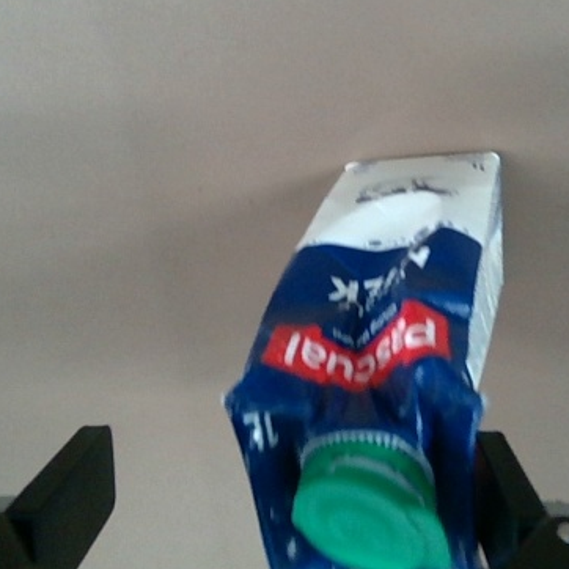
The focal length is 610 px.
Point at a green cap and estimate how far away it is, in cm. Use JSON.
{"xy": [363, 505], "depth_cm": 12.6}
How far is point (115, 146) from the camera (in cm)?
30.7
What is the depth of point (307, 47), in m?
0.282
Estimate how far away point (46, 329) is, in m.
0.353
